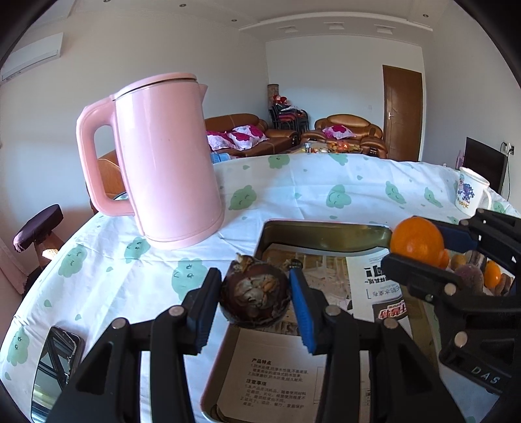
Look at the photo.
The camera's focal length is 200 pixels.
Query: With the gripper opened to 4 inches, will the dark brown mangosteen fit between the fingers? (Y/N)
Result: Y.
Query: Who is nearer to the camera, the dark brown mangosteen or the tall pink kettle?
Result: The dark brown mangosteen.
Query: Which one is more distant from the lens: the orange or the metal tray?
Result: The metal tray.
